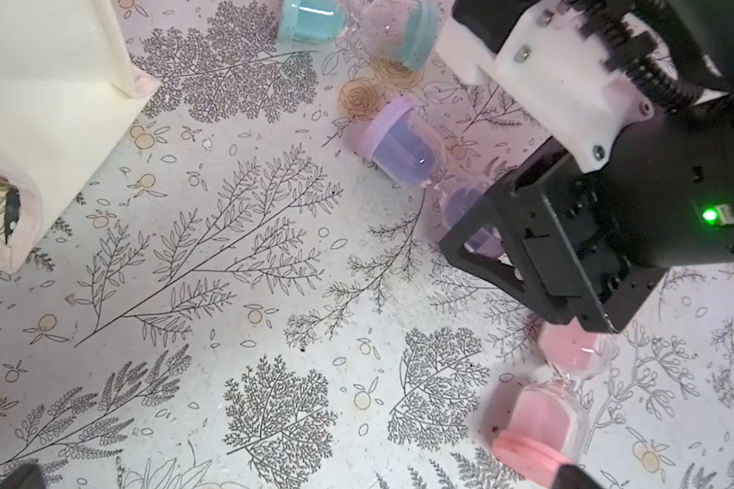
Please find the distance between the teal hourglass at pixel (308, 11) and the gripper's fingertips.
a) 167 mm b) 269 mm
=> b
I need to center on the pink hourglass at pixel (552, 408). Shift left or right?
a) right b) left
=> a
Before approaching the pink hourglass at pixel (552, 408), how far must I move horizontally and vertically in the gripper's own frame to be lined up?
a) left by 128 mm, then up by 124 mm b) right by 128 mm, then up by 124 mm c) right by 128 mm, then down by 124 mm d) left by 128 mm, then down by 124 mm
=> c
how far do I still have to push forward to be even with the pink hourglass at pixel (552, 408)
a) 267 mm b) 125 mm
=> b
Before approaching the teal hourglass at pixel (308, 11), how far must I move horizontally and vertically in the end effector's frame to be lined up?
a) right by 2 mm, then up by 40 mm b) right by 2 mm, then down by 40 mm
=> a
